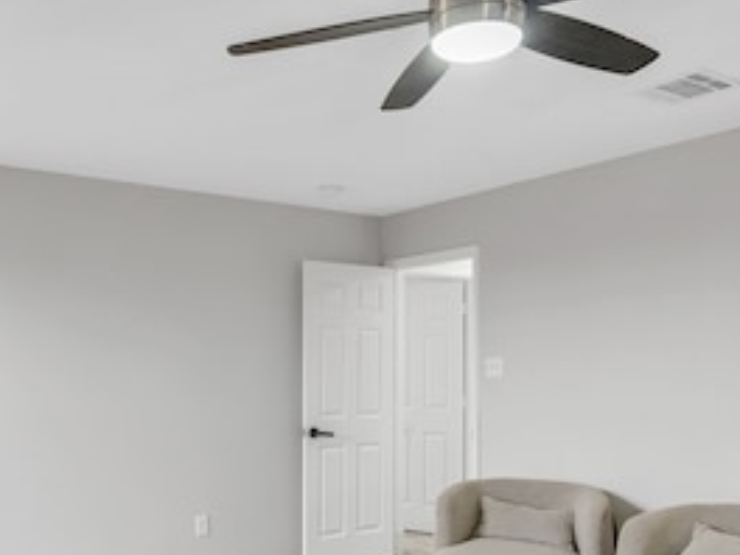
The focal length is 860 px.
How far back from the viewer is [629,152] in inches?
191

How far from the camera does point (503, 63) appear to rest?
340cm

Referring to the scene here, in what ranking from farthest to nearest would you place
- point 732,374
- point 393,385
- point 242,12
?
point 393,385 > point 732,374 > point 242,12

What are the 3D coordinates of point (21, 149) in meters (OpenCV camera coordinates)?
(-1.79, -0.65, 4.29)

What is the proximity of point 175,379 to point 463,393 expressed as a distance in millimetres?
3133

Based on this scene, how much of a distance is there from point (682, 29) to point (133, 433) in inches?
135

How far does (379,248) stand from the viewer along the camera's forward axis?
639cm

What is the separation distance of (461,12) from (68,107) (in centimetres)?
207

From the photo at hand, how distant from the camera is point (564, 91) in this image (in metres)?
3.76

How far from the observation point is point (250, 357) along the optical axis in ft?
18.1

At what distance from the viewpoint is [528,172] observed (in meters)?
5.20

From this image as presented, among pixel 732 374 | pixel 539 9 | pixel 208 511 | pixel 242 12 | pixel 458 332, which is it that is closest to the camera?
pixel 539 9

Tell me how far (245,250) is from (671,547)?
2997mm

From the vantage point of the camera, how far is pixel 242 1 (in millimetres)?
2750

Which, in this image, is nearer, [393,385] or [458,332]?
[393,385]

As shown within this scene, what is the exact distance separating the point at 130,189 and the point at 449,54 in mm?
3122

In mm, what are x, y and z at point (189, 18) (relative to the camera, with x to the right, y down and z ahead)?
(-601, -832, 2854)

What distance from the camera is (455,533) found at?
15.4 feet

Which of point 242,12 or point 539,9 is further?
point 242,12

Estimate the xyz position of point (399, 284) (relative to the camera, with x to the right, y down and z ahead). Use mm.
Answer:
(177, 69, 6292)

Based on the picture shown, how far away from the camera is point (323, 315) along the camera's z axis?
19.0 feet

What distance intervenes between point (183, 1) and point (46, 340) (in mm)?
2546

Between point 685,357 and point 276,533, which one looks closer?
point 685,357
